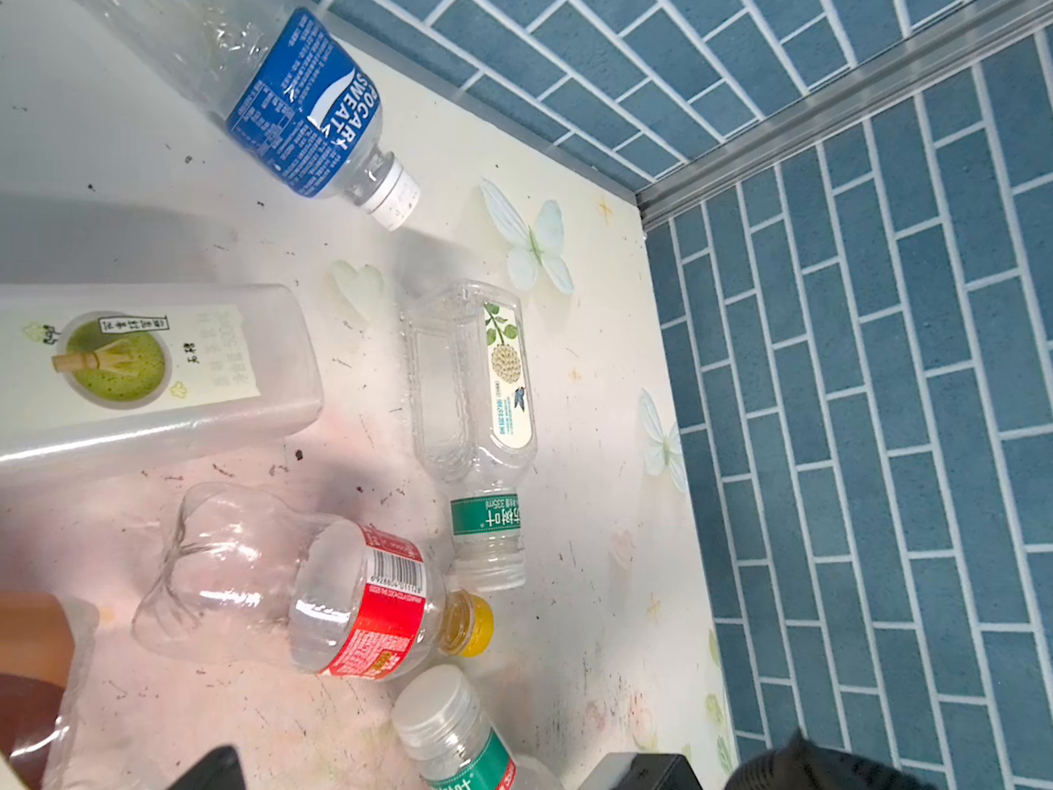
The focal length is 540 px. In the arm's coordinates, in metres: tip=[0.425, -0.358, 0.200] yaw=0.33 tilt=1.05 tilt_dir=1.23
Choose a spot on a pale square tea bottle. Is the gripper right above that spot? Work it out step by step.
Pale square tea bottle: pixel (4, 392)
Spot straight below the gripper: (151, 690)
Gap right in the image ≈ -0.065 m
Gap up in the image ≈ 0.082 m
Image right, in the arm's axes = (cos(yaw), sin(yaw)) = (cos(0.33), sin(0.33)) = (0.946, 0.324)
Image up, in the arm's axes = (-sin(yaw), cos(yaw)) = (-0.324, 0.946)
Move = gap right × image right + gap up × image up = -0.065 × (0.946, 0.324) + 0.082 × (-0.324, 0.946) = (-0.088, 0.057) m
Target = tip + move = (0.425, -0.358) + (-0.088, 0.057) = (0.337, -0.301) m
Length of the move = √((-0.088)² + 0.057²) = 0.105 m
Lined up (within 0.02 m)? 0.105 ≥ 0.02, so no
